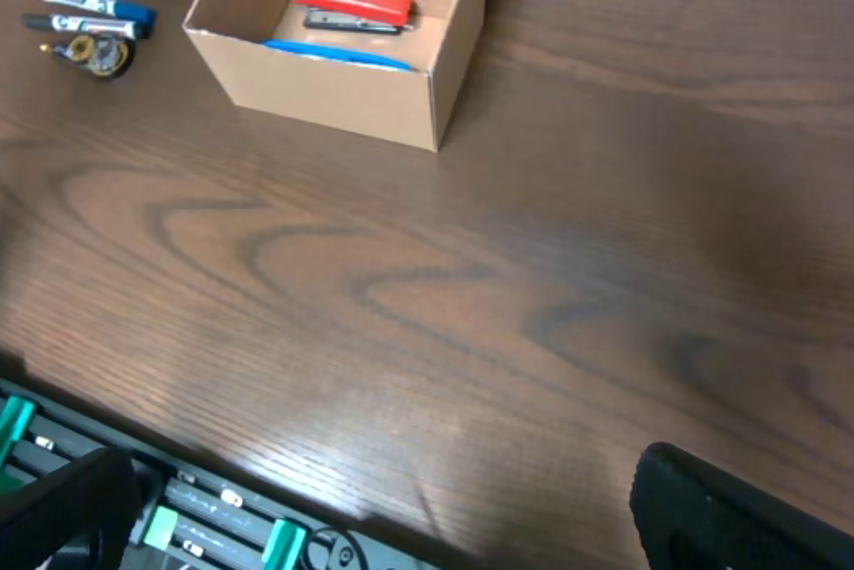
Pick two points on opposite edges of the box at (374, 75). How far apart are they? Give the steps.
Real size ≈ 20.0 cm
Endpoints: (215, 75), (462, 75)
Apparent size = 462 − 215 = 247 px
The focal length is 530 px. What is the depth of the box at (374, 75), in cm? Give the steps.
Depth = focal length × real size ÷ apparent size = 530 × 20.0 ÷ 247 = 42.9 cm
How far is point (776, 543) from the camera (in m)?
0.061
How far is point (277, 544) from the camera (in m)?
0.340
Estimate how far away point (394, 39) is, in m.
0.471
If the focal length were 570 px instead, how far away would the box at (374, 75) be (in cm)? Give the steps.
Depth = focal length × real size ÷ apparent size = 570 × 20.0 ÷ 247 = 46.2 cm
